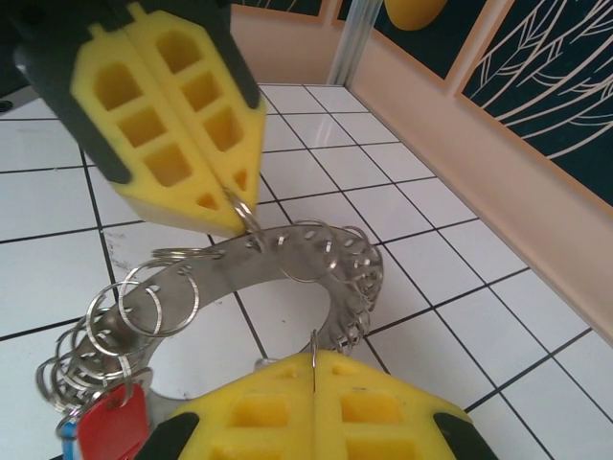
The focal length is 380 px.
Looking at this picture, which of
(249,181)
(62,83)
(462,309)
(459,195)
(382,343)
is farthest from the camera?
(459,195)

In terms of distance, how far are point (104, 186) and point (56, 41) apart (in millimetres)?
362

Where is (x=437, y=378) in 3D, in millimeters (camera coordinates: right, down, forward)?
(125, 137, 358)

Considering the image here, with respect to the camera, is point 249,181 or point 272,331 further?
point 272,331

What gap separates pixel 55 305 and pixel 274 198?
10.16 inches

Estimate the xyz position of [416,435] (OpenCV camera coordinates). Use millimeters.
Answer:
(17, 31, 57)

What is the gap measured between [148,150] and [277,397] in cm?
7.1

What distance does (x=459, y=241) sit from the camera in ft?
1.694

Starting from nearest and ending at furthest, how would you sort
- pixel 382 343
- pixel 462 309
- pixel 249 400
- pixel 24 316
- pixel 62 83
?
pixel 249 400, pixel 62 83, pixel 24 316, pixel 382 343, pixel 462 309

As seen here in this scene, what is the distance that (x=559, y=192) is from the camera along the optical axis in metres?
0.512

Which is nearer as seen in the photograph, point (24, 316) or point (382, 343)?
point (24, 316)

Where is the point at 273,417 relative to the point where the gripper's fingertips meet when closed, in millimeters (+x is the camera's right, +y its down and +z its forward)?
(-8, 1, -21)

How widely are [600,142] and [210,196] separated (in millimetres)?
539

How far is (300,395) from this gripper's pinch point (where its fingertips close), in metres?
0.025

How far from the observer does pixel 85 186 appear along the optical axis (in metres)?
0.407

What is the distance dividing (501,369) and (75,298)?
41.0 cm

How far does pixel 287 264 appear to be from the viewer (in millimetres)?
132

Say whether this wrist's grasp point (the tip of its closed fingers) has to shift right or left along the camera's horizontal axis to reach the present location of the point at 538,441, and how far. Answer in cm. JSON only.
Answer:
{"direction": "right", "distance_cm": 20.9}

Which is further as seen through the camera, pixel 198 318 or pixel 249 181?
pixel 198 318

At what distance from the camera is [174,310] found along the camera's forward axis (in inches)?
4.77

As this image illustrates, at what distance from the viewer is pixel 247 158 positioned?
0.112m

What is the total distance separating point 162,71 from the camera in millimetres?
100

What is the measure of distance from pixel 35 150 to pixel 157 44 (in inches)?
16.55

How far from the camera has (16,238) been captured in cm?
34.1

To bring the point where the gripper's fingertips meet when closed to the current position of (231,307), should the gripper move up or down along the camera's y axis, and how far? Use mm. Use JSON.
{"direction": "down", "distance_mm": 33}

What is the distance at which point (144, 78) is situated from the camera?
9.8 cm

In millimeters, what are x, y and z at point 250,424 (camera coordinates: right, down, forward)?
(-11, 36, 72)
